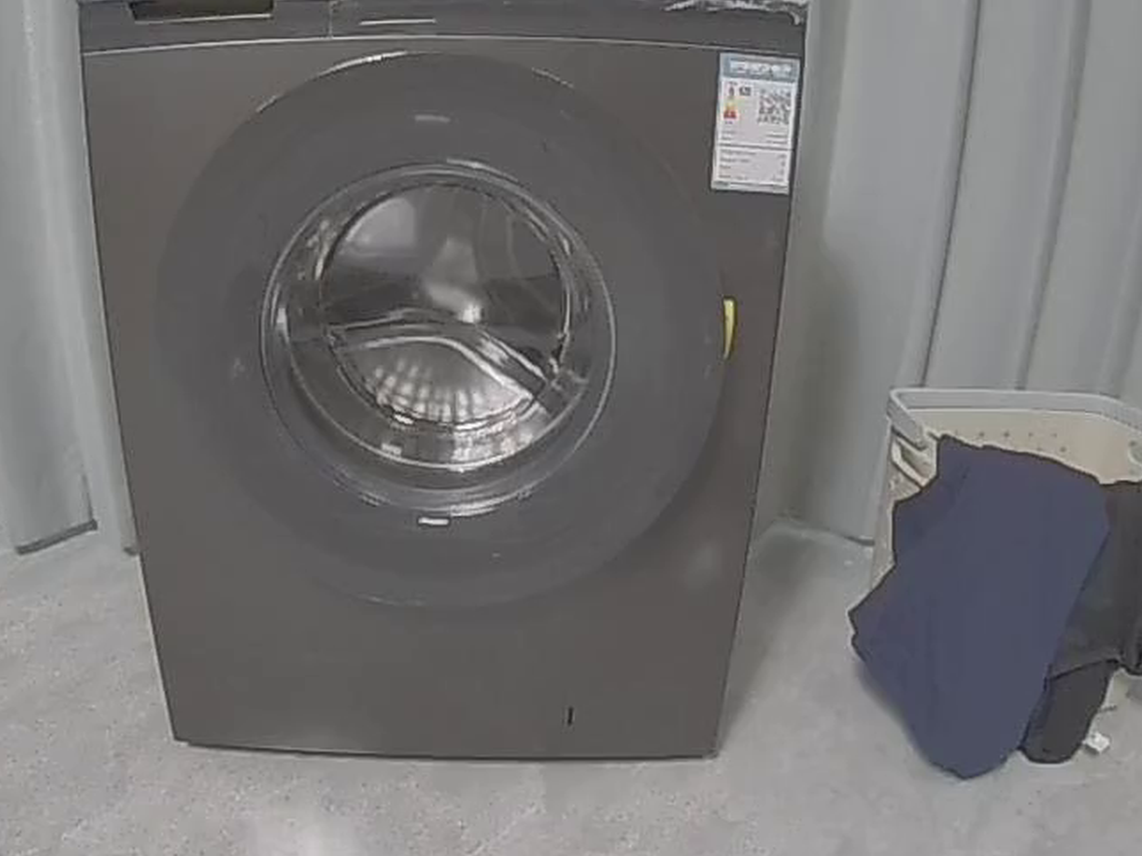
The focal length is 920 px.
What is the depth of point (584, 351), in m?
0.780
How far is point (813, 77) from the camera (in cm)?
114.4
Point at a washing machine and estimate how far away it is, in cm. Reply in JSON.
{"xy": [437, 156], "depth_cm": 70.6}
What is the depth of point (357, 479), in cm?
83.6
